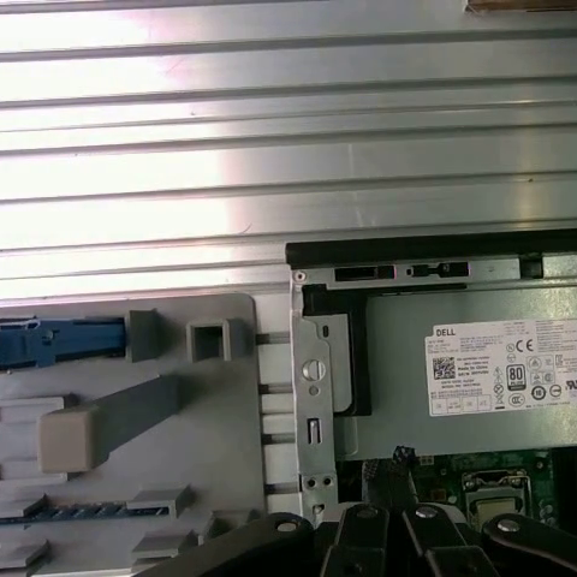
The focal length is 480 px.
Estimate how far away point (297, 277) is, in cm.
21.3
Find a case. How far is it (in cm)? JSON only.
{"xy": [454, 254], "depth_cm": 21.2}
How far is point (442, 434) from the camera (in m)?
0.222
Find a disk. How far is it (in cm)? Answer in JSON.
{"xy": [45, 341], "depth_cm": 24.6}
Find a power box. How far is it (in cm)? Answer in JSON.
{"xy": [492, 367], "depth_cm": 22.3}
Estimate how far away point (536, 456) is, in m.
0.363
